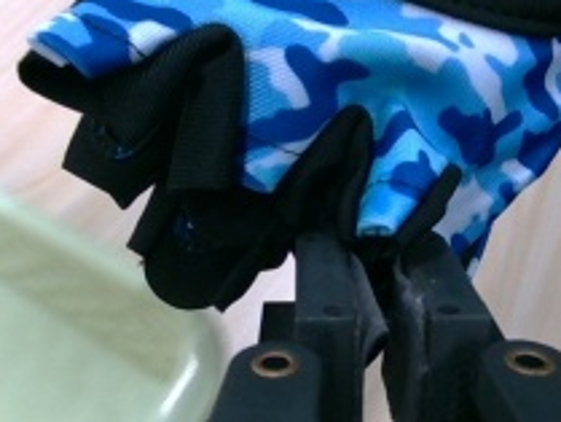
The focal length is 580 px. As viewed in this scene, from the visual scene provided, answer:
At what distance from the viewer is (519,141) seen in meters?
0.100

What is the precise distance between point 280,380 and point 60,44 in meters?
0.060

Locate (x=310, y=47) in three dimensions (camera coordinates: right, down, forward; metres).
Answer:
(0.005, -0.025, 0.090)

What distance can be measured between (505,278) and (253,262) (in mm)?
148

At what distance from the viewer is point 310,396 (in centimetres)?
6.0

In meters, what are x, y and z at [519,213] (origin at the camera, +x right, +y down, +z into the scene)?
(0.100, 0.001, 0.238)

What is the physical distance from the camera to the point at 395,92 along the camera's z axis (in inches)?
3.63

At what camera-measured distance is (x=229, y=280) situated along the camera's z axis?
0.370 ft

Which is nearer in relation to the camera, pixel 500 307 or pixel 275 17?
pixel 275 17

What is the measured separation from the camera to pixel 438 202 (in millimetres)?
92

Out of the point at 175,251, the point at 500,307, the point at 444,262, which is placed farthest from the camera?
the point at 500,307

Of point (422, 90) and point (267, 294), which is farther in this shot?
point (267, 294)

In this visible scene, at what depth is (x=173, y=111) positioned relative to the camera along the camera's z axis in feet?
0.304

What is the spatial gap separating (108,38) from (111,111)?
1.1 cm

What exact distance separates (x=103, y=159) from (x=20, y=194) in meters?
0.173

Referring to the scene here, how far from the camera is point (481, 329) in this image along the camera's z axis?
71 mm

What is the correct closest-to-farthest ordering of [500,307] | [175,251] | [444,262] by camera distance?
[444,262]
[175,251]
[500,307]

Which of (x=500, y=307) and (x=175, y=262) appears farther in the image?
(x=500, y=307)

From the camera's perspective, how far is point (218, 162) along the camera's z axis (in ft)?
0.302

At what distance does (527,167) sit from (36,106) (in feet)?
0.814

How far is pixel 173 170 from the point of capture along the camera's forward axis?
0.094 m

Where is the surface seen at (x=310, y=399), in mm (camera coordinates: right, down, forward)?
(3, 19, 59)

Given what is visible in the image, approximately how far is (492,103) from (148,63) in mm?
55
